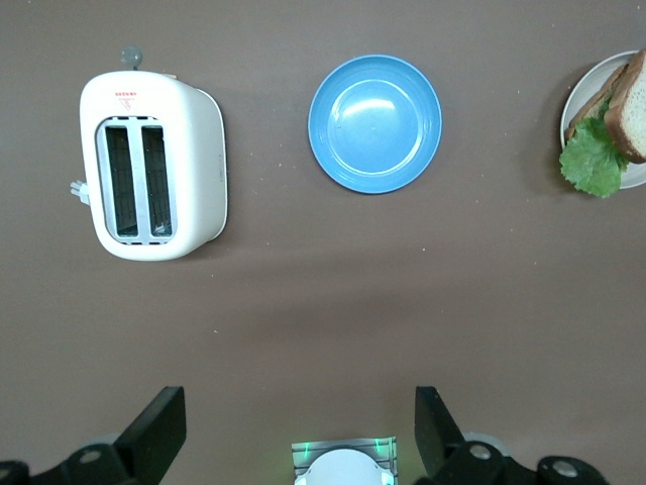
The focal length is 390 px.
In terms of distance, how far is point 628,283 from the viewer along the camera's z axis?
665 mm

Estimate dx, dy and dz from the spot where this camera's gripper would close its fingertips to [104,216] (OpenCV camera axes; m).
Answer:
(-0.255, -0.098, 0.301)

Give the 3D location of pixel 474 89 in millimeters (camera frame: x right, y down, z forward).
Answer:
(226, -240, 593)

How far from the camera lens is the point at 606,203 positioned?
635 millimetres

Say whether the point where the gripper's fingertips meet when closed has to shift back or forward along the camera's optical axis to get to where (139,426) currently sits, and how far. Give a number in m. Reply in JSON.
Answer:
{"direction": "back", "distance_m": 0.045}

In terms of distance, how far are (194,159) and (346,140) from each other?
0.24 meters

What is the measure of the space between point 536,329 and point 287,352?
43.9 centimetres

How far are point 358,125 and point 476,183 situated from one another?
211 mm

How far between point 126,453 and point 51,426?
2.613 ft

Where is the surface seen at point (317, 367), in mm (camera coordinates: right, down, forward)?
(-16, 213, 692)

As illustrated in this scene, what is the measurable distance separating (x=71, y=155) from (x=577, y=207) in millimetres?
816

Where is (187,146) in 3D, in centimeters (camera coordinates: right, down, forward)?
(-16.2, -11.8, 45.4)

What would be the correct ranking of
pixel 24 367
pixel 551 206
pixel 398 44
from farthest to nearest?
1. pixel 24 367
2. pixel 551 206
3. pixel 398 44

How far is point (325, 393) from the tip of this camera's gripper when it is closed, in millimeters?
576

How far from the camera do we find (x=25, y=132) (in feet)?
1.96

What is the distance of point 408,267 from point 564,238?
26.5 centimetres

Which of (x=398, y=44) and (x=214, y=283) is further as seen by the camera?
(x=214, y=283)

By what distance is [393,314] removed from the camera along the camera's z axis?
0.67 metres

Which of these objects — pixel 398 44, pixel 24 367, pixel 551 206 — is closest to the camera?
pixel 398 44

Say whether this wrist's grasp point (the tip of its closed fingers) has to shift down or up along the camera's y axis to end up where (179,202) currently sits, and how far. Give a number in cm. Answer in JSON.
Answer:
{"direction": "up", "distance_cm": 11.5}

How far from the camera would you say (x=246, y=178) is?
0.62 meters

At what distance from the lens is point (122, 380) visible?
2.277 ft

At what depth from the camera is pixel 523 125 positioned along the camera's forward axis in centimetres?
60.6

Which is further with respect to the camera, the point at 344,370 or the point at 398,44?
the point at 344,370

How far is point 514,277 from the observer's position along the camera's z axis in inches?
25.99

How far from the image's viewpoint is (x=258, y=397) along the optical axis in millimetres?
704

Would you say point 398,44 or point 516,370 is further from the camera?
point 516,370
